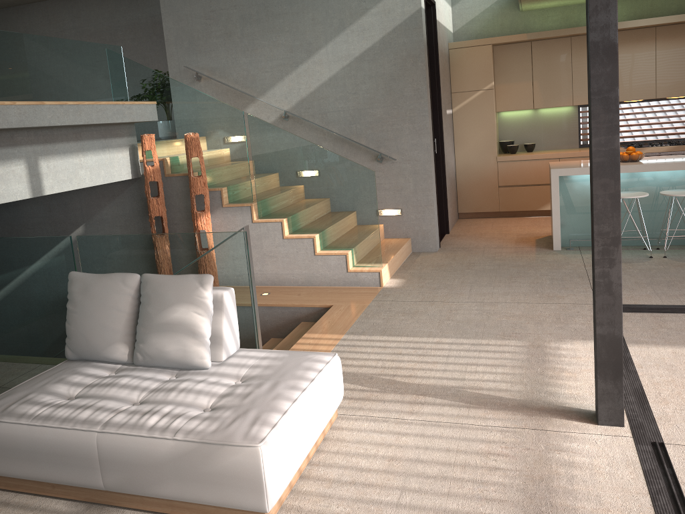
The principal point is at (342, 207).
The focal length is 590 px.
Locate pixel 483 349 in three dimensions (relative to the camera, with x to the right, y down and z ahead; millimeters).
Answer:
(961, 966, 4034)

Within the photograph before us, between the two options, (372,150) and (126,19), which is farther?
(126,19)

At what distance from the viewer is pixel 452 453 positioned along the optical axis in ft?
9.32

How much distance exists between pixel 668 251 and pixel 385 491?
15.7 feet

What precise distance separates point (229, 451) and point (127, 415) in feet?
1.92

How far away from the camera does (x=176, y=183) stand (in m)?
6.20

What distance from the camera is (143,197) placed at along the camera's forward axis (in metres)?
6.36

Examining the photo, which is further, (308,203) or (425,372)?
(308,203)

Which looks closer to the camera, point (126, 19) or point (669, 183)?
point (669, 183)

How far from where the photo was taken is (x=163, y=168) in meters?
6.22

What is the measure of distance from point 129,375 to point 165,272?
99 cm

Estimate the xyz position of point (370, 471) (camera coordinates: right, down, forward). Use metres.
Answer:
(0.13, 1.23, 2.75)

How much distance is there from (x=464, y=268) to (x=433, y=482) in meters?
3.61

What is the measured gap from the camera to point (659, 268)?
218 inches

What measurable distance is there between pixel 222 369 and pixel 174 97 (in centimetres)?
381

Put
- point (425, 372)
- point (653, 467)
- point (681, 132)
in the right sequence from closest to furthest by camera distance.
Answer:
point (653, 467), point (425, 372), point (681, 132)

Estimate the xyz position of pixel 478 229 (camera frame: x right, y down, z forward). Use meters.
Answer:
(1.83, 0.30, 7.95)

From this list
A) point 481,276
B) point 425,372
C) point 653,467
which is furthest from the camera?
point 481,276

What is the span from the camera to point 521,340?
4123 millimetres

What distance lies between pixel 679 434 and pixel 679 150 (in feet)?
19.5

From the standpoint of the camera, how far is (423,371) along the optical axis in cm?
376

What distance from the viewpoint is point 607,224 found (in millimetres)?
2803

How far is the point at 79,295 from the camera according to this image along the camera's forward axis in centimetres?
335
